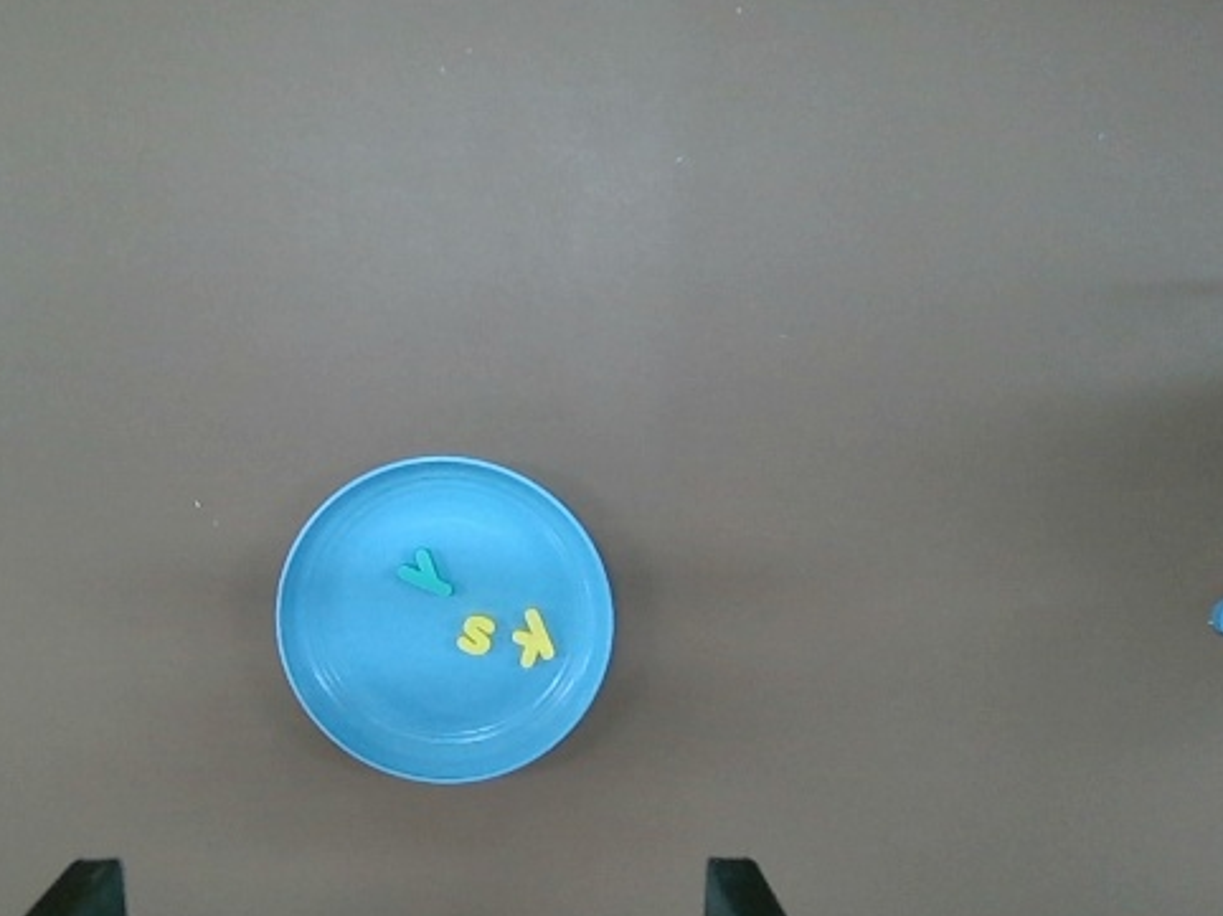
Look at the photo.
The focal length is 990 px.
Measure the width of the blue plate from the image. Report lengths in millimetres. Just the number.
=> 198
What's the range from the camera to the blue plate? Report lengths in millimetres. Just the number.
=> 594
